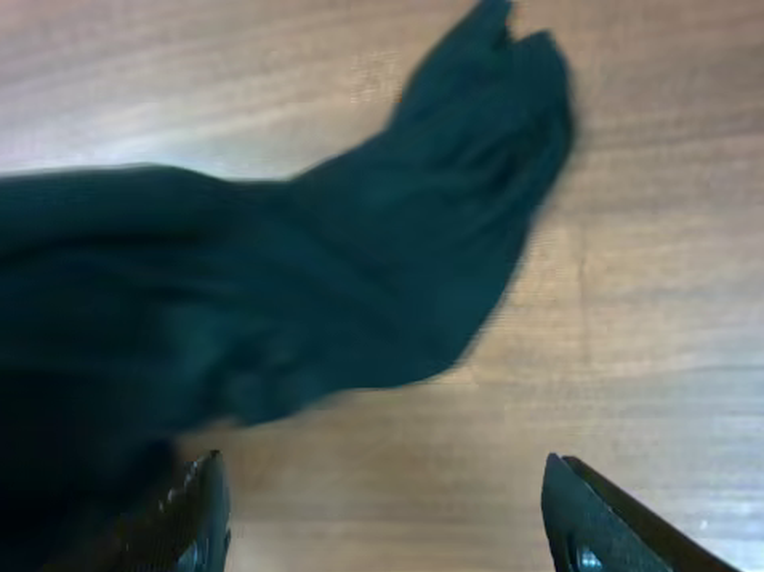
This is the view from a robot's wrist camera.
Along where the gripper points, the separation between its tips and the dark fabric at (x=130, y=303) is 25.3 centimetres.
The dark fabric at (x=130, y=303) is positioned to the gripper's left.
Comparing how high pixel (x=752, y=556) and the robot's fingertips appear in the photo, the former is lower.
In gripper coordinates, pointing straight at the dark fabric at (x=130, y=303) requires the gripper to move down.
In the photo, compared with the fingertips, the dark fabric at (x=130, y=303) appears higher.
